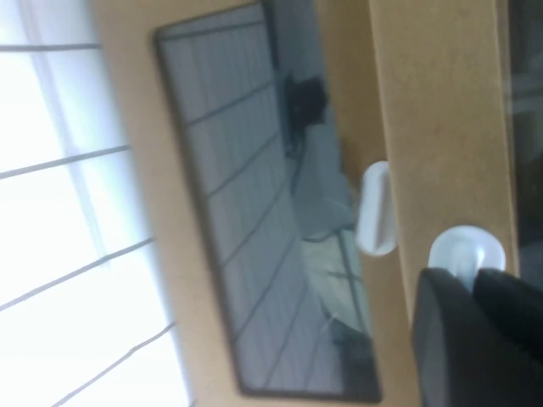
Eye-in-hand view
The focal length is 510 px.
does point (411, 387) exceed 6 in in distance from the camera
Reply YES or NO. YES
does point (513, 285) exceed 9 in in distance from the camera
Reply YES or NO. NO
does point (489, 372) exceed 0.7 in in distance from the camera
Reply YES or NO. YES
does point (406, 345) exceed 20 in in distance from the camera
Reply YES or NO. NO
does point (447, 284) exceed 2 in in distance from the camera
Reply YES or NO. YES
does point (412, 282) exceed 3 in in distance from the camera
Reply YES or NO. YES
